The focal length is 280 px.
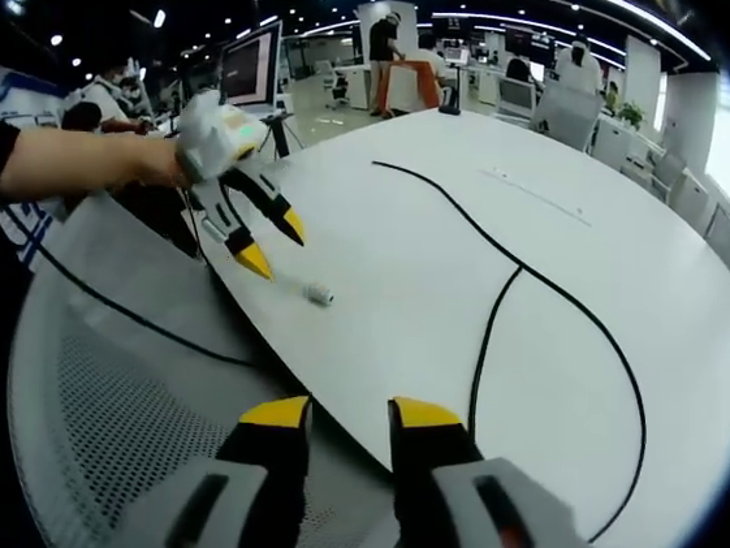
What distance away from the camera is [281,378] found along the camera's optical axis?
0.281 m

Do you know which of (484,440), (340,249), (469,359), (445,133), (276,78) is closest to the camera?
(484,440)

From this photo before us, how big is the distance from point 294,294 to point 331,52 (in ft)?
18.419

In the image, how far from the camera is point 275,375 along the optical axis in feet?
0.922

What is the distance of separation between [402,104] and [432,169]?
8.387ft

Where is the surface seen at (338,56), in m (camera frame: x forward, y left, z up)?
(4.000, 0.448, 4.138)

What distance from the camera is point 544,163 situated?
0.633 metres

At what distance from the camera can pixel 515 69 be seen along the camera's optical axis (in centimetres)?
176.4

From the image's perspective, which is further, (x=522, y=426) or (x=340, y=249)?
(x=340, y=249)

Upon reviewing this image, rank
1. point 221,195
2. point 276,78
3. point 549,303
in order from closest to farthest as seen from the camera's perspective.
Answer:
1. point 221,195
2. point 549,303
3. point 276,78

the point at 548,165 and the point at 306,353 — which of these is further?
the point at 548,165

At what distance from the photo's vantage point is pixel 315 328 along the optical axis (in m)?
0.313

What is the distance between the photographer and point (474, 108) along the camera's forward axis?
374.0 cm

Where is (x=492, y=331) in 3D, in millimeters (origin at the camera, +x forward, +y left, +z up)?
(291, -149, -66)

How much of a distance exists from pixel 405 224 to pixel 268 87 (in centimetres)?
47.4

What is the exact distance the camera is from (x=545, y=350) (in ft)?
0.865

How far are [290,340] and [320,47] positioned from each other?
5.828m

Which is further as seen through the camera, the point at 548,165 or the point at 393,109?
the point at 393,109

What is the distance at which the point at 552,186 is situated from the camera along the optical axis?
0.532 metres

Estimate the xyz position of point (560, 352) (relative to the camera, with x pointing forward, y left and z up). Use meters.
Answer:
(0.259, -0.235, -0.091)

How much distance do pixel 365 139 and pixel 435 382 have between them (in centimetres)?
71.0

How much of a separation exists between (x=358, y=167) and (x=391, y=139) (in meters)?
0.218

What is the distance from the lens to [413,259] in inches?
15.04
